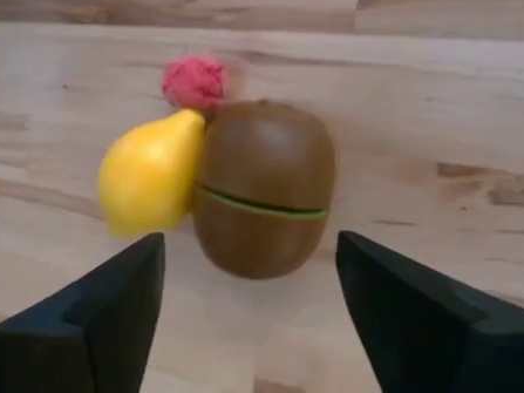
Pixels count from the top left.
Prompt: Does the robot need to move its hand up or down, as its camera sees things, to point at the brown kiwi?
Response: up

Prompt: Along the gripper's pointing direction, how far is the fingertip plane from the yellow lemon? I need it in inches. Just the number.
Response: 1.7

Prompt: How far in the gripper's pointing direction does the brown kiwi lie beyond the fingertips? I need it in inches. Just the number.
Response: 0.8

Prompt: What is the lateral distance, with direction, from the gripper tips to the pink raspberry? I need it in inches.
Response: 0.8 left

